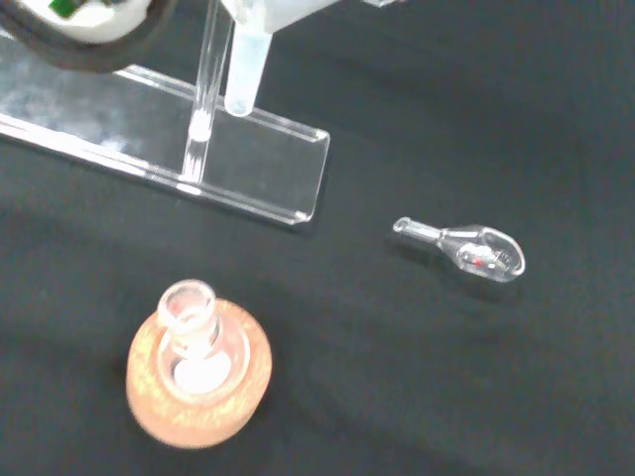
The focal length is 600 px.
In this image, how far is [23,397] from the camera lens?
33.0 cm

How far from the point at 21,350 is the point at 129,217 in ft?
0.360

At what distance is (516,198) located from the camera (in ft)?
1.761

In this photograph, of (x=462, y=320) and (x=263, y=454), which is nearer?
(x=263, y=454)

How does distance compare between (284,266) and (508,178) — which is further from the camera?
(508,178)

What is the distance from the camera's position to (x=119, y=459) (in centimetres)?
32.7

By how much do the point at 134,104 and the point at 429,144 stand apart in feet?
0.828

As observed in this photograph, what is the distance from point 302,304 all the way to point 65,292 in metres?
0.148

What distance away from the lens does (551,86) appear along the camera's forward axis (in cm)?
65.4

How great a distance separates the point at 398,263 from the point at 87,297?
21.9cm

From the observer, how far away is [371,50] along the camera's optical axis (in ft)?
1.961

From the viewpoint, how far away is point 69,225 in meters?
0.395

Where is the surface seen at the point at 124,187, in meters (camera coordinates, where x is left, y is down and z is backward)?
(0.136, -0.036, -0.424)

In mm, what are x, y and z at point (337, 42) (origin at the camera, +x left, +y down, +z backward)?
(-17, -191, -589)

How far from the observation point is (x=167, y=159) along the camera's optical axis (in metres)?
0.447

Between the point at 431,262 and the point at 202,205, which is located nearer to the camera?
the point at 202,205

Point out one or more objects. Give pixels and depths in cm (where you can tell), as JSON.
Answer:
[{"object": "funnel stem", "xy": [240, 74]}, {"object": "stand", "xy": [249, 164], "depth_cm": 46.7}]

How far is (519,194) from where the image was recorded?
0.541 metres
